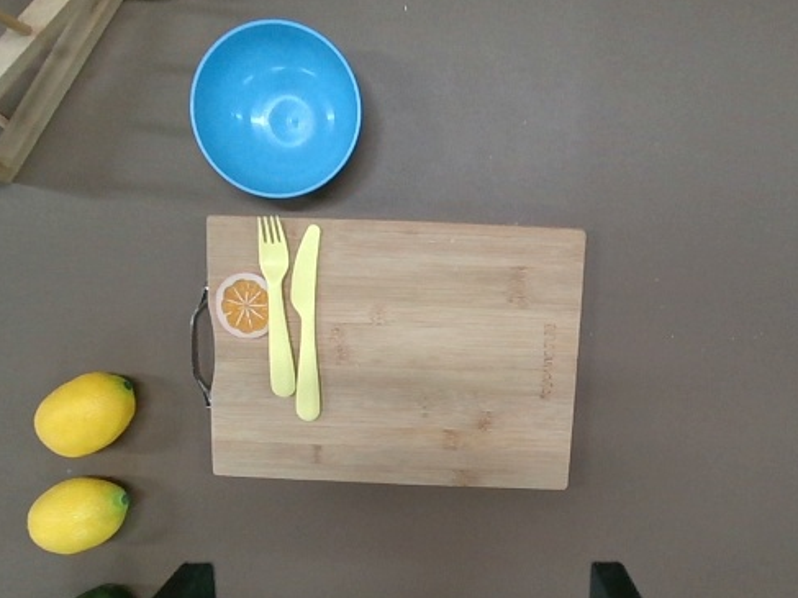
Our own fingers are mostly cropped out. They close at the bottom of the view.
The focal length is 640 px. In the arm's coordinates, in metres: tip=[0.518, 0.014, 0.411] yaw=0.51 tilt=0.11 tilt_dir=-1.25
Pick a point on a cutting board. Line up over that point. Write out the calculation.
Cutting board: at (448, 328)
Spot straight below the gripper: (442, 318)
Gap right in the image ≈ 0.005 m
Gap up in the image ≈ -0.009 m
Image right, in the arm's axes = (cos(yaw), sin(yaw)) = (cos(0.51), sin(0.51)) = (0.873, 0.488)
Image up, in the arm's axes = (-sin(yaw), cos(yaw)) = (-0.488, 0.873)
Move = gap right × image right + gap up × image up = 0.005 × (0.873, 0.488) + (-0.009) × (-0.488, 0.873) = (0.009, -0.005) m
Target = tip + move = (0.518, 0.014) + (0.009, -0.005) = (0.527, 0.009) m
Length of the move = √(0.009² + (-0.005)²) = 0.010 m
Already lined up (within 0.02 m)? 0.010 < 0.02, so yes
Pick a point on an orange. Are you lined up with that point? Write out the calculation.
Orange: at (244, 292)
Spot straight below the gripper: (442, 318)
Gap right in the image ≈ -0.171 m
Gap up in the image ≈ 0.026 m
Image right, in the arm's axes = (cos(yaw), sin(yaw)) = (cos(0.51), sin(0.51)) = (0.873, 0.488)
Image up, in the arm's axes = (-sin(yaw), cos(yaw)) = (-0.488, 0.873)
Move = gap right × image right + gap up × image up = -0.171 × (0.873, 0.488) + 0.026 × (-0.488, 0.873) = (-0.162, -0.061) m
Target = tip + move = (0.518, 0.014) + (-0.162, -0.061) = (0.356, -0.047) m
Length of the move = √((-0.162)² + (-0.061)²) = 0.173 m
Lined up (within 0.02 m)? 0.173 ≥ 0.02, so no
